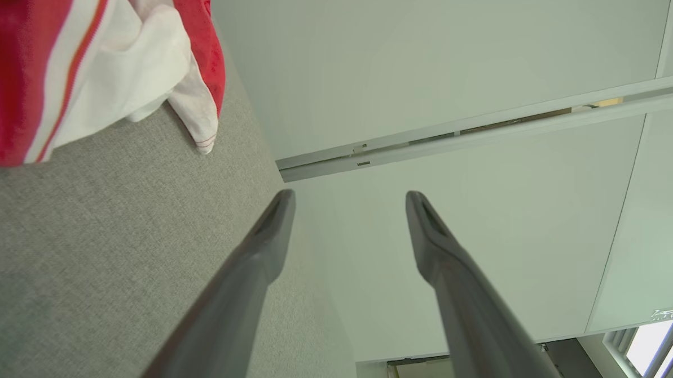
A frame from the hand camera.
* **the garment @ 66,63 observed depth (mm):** 104
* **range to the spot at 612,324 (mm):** 988
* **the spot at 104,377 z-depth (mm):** 145
